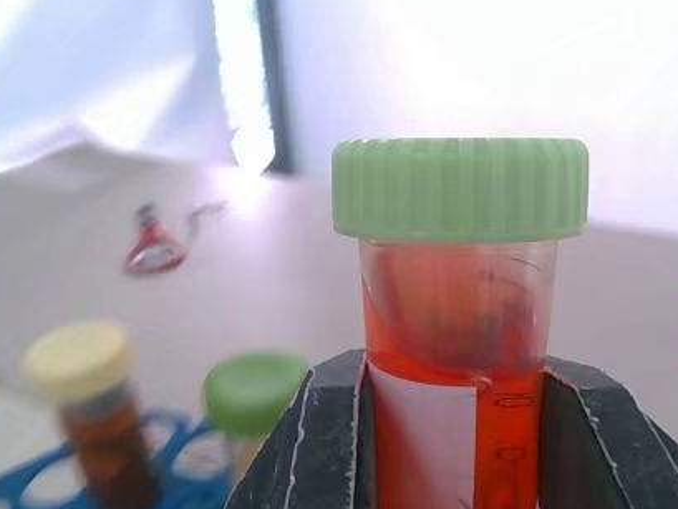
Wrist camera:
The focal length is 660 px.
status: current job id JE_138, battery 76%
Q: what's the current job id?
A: the current job id is JE_138.
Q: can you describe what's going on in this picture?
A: a gripper with dark fingers is holding a green-capped tube of orange-red liquid up close to the camera. behind it, out of focus, are a blue rack with two more capped tubes and a small red object on a pale surface. the background is bright and mostly white.
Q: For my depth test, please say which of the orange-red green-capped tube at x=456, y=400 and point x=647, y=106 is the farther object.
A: point x=647, y=106
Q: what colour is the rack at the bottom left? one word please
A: blue
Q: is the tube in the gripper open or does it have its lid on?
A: lid on
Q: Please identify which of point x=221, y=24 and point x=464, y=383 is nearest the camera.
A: point x=464, y=383
